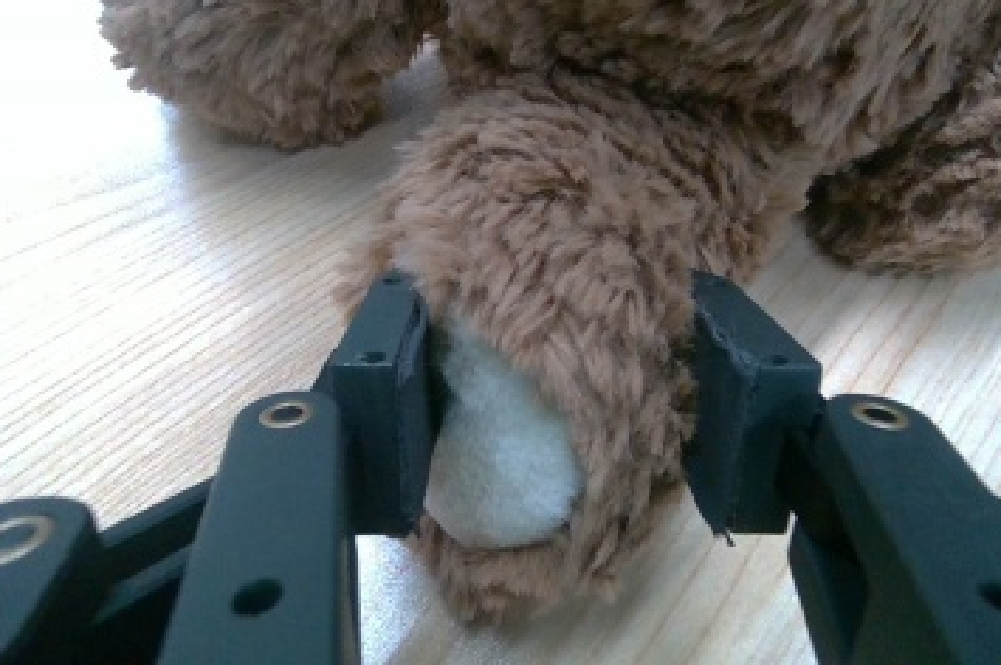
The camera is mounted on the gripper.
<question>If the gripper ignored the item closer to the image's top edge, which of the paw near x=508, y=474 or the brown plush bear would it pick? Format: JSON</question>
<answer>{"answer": "the paw"}</answer>
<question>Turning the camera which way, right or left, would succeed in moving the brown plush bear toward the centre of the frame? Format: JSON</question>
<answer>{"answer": "right"}</answer>
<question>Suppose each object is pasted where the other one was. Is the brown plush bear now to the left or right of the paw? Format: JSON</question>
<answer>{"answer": "left"}</answer>
